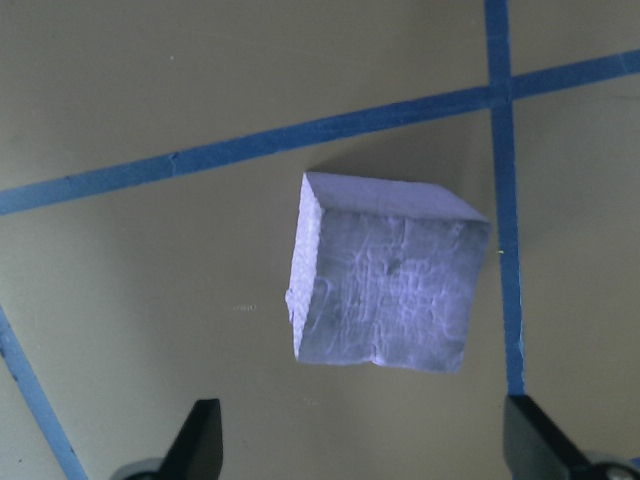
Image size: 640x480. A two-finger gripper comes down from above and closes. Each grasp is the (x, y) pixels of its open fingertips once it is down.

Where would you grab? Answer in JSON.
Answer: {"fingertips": [[292, 335], [431, 167]]}

